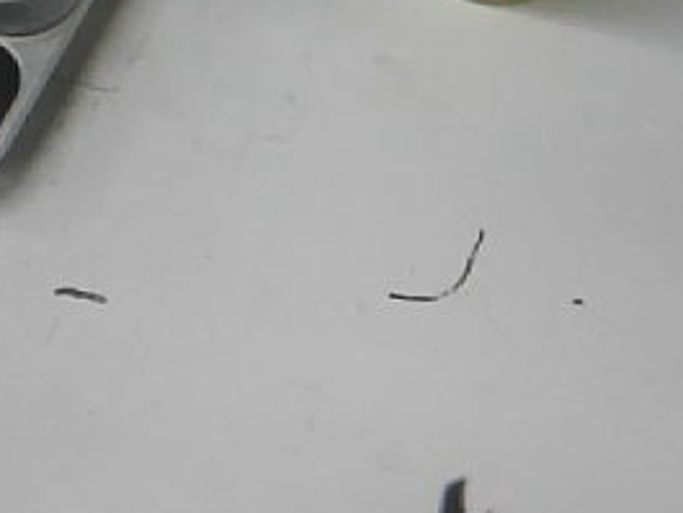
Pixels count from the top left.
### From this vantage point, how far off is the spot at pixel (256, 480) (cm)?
35.2 cm

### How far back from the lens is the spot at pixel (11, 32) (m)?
0.399 m

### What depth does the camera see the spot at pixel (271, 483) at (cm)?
35.2 cm

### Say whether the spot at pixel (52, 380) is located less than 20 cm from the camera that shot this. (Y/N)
N

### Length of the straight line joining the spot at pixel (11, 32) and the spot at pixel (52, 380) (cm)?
11.0 cm

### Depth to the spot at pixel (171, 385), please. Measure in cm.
36.6 cm

